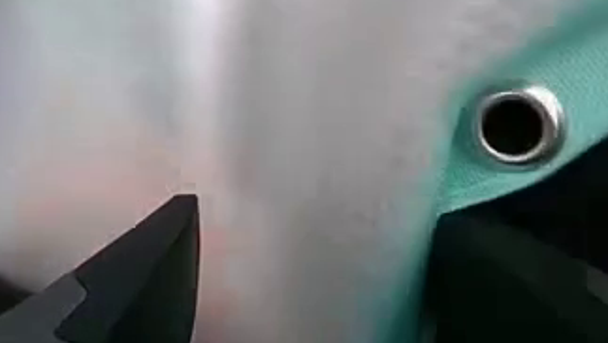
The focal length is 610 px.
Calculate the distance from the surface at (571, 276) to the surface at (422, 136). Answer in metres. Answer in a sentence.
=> Taking depth into account, the surface at (571, 276) and the surface at (422, 136) are 0.036 m apart.
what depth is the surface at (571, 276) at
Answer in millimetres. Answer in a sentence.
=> The surface at (571, 276) sits 76 mm from the camera.
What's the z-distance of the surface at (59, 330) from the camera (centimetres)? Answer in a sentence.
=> Looking through the camera, the surface at (59, 330) is about 6.0 cm away.
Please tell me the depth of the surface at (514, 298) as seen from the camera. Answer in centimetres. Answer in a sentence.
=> The surface at (514, 298) sits 7.8 cm from the camera.
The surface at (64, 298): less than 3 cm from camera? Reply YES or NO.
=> NO
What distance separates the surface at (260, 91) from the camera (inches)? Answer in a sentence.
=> From the viewpoint of this photo, the surface at (260, 91) is 4.7 in away.
